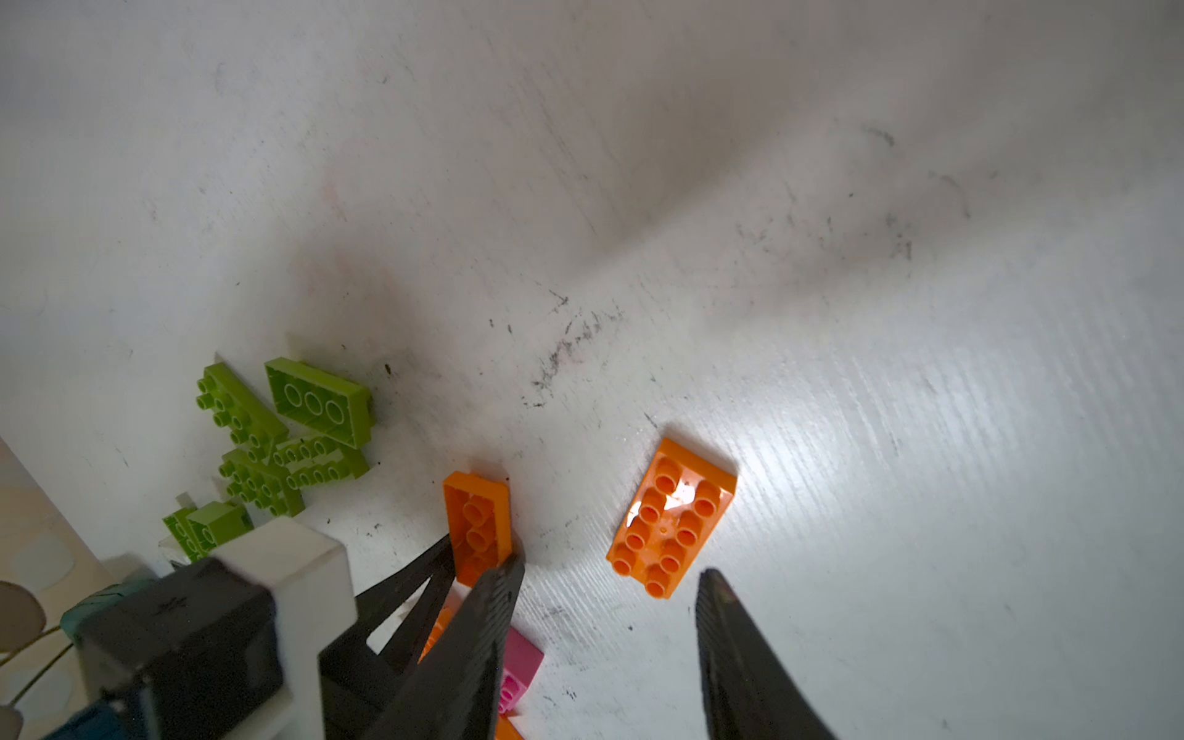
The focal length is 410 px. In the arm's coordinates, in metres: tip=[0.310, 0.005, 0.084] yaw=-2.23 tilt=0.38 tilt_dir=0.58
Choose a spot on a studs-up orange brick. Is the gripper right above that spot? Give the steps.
Studs-up orange brick: at (684, 497)
Going straight down, the gripper lands at: (672, 438)
Gap right in the picture ≈ 0.008 m
Gap up in the picture ≈ -0.019 m
Picture right, in the arm's axes = (cos(yaw), sin(yaw)) = (cos(-2.23), sin(-2.23)) = (-0.612, -0.790)
Picture up, in the arm's axes = (-sin(yaw), cos(yaw)) = (0.790, -0.612)
Move = gap right × picture right + gap up × picture up = 0.008 × (-0.612, -0.790) + (-0.019) × (0.790, -0.612) = (-0.020, 0.005) m
Target = tip + move = (0.310, 0.005) + (-0.020, 0.005) = (0.290, 0.010) m
Length of the move = √((-0.020)² + 0.005²) = 0.021 m
Lined up (within 0.02 m)? 0.021 ≥ 0.02, so no
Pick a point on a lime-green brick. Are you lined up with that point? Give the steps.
Lime-green brick: at (318, 399)
Going straight down, the gripper lands at: (672, 438)
Gap right in the picture ≈ -0.186 m
Gap up in the picture ≈ -0.011 m (as if seen from straight overhead; perspective puts the point's pixel above the landing spot)
Picture right, in the arm's axes = (cos(yaw), sin(yaw)) = (cos(-2.23), sin(-2.23)) = (-0.612, -0.790)
Picture up, in the arm's axes = (-sin(yaw), cos(yaw)) = (0.790, -0.612)
Move = gap right × picture right + gap up × picture up = -0.186 × (-0.612, -0.790) + (-0.011) × (0.790, -0.612) = (0.105, 0.154) m
Target = tip + move = (0.310, 0.005) + (0.105, 0.154) = (0.415, 0.159) m
Length of the move = √(0.105² + 0.154²) = 0.186 m
Lined up (within 0.02 m)? 0.186 ≥ 0.02, so no
